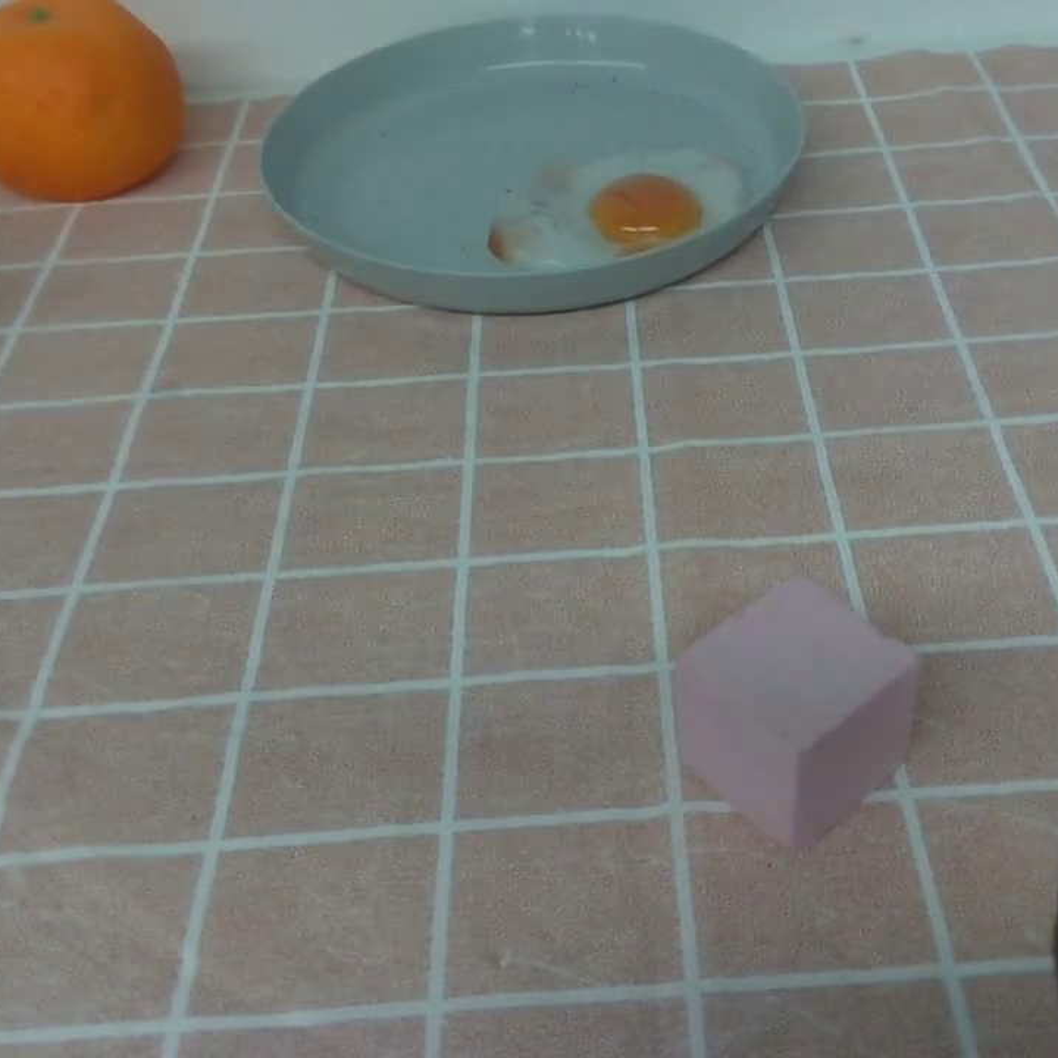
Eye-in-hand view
**Measure the width of the pink cube from the image.**
1.9 inches

**For this image, determine the depth of the pink cube.**
10.0 inches

